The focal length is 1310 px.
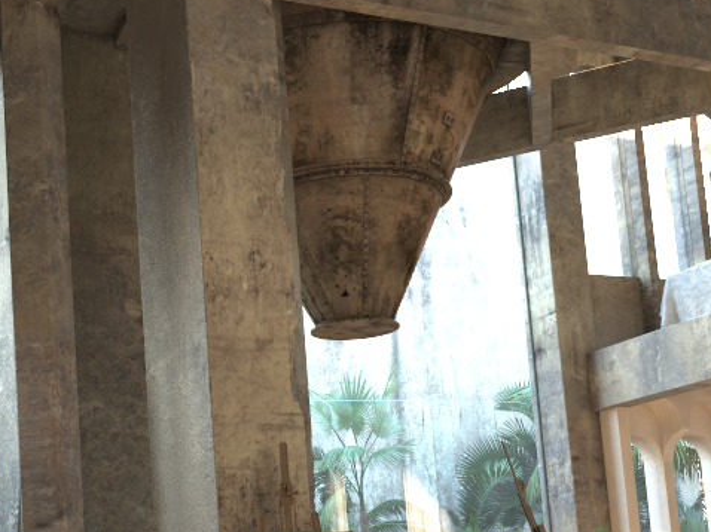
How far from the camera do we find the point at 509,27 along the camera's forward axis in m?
11.0

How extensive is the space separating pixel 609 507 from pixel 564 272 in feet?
9.59

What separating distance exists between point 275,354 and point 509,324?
172 ft

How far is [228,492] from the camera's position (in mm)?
7754

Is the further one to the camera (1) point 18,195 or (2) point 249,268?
(1) point 18,195

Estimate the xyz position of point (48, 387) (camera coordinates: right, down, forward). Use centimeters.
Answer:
(-211, 83, 889)

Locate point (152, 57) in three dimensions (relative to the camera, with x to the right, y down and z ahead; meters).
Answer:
(-1.38, -1.40, 9.05)

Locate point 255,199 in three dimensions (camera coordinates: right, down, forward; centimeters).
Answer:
(-64, -41, 840)

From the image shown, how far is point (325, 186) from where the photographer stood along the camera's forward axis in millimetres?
11547

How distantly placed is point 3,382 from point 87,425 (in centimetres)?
91

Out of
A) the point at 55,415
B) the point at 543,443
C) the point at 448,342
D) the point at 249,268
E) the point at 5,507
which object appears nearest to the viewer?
the point at 249,268

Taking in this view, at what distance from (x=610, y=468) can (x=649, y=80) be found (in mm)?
4827

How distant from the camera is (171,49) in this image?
28.6 feet

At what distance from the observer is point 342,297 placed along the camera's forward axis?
11.7 metres

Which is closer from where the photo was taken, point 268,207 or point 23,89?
point 268,207

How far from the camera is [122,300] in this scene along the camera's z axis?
11563 millimetres

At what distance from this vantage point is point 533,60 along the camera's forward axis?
38.4ft

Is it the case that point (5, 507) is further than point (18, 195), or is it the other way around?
point (5, 507)

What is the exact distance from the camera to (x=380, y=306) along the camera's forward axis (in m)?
11.8

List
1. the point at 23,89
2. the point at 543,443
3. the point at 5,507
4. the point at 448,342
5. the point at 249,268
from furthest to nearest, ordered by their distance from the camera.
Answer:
1. the point at 448,342
2. the point at 543,443
3. the point at 5,507
4. the point at 23,89
5. the point at 249,268

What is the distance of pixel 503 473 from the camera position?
56764 millimetres

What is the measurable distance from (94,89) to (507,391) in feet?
150

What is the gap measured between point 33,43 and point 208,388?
3.18 metres
